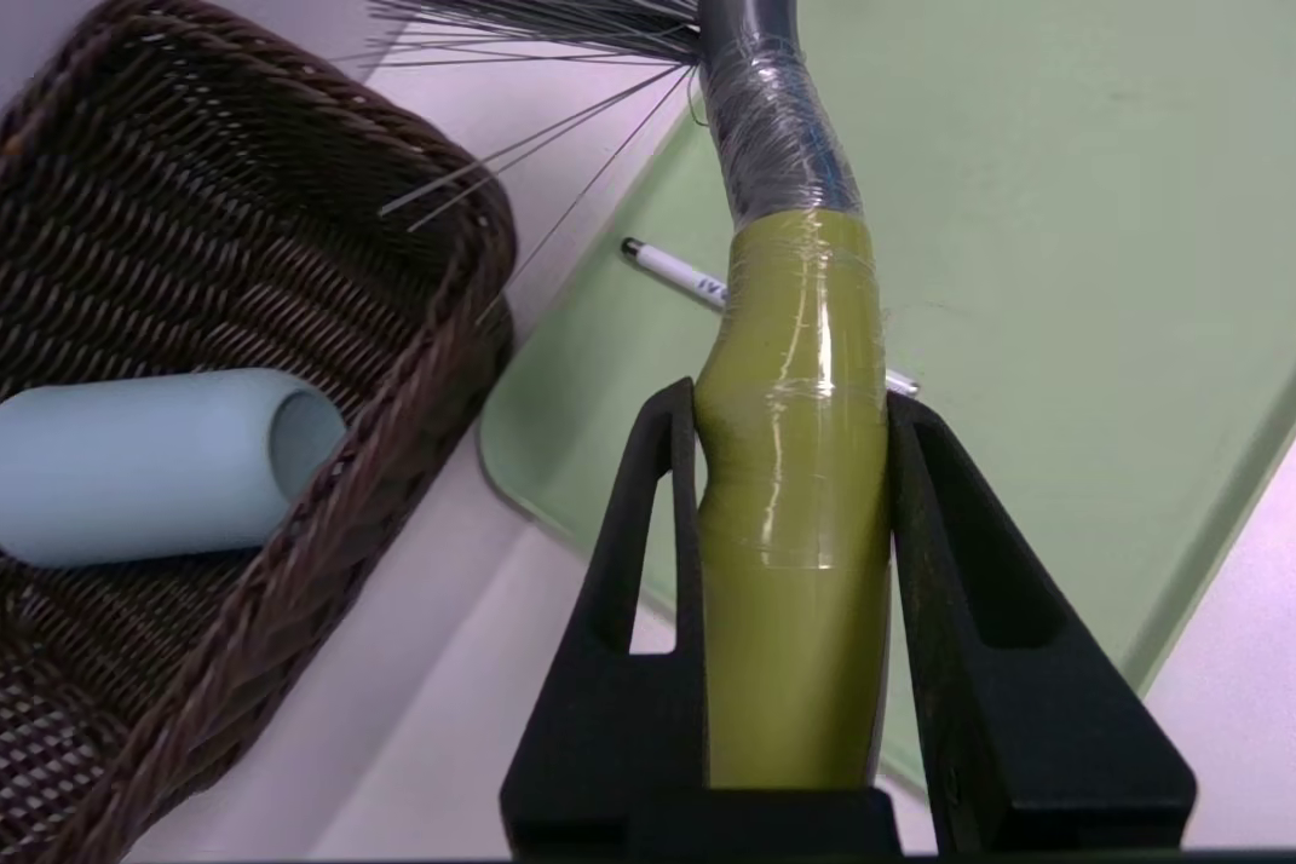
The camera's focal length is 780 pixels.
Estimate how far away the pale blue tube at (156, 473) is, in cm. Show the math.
Actual size ≈ 6.7 cm
Edges: (147, 377), (164, 557)
Size in pixels = sqrt((164 - 147)^2 + (557 - 377)^2) = 181 px
Depth = focal length * actual size / size in pixels = 780 * 6.7 / 181 = 28.9 cm
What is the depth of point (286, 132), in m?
0.303
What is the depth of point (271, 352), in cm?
35.0
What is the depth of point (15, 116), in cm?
27.3
